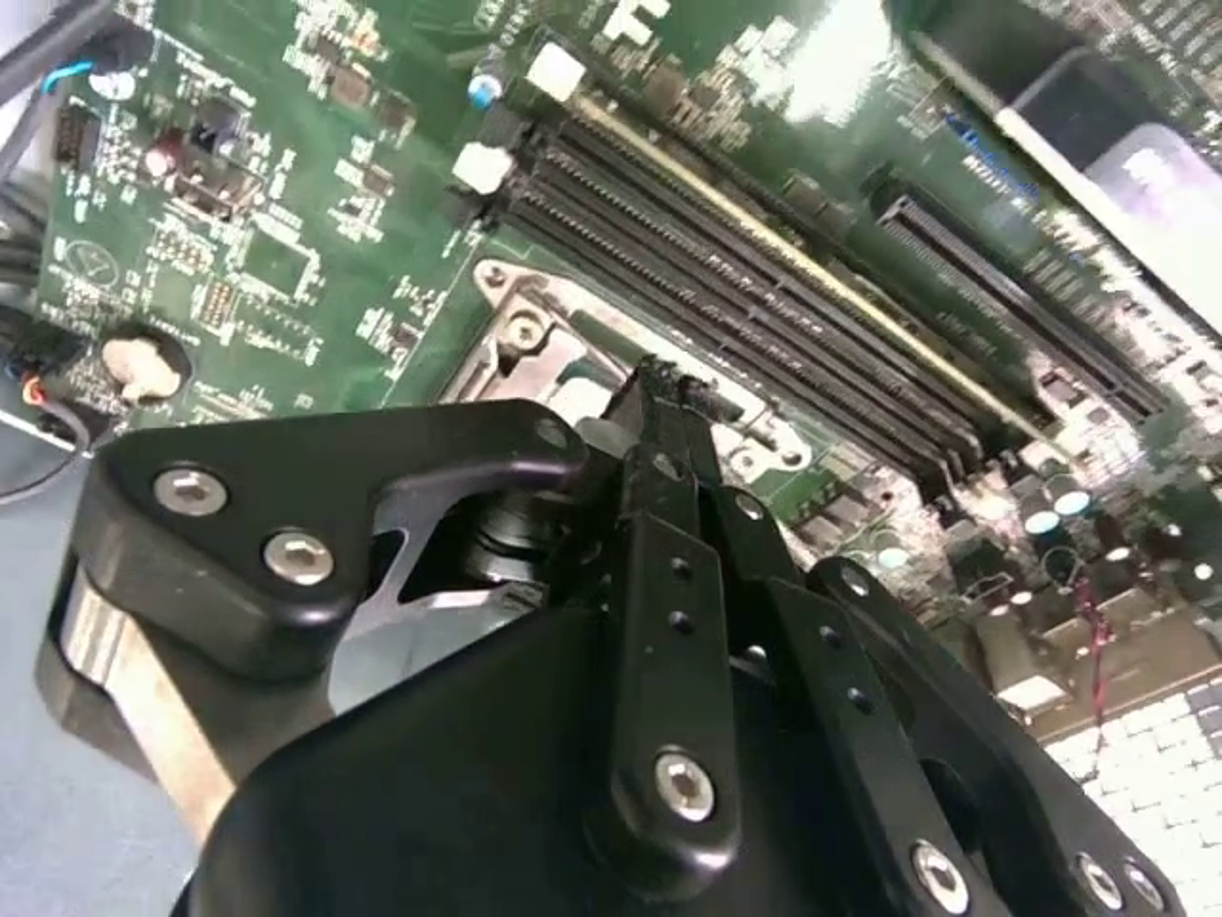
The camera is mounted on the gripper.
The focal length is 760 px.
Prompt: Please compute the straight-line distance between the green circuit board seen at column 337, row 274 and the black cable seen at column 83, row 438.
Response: Straight line: 3.7 inches.

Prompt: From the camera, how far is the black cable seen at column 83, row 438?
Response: It's about 8.3 inches away.

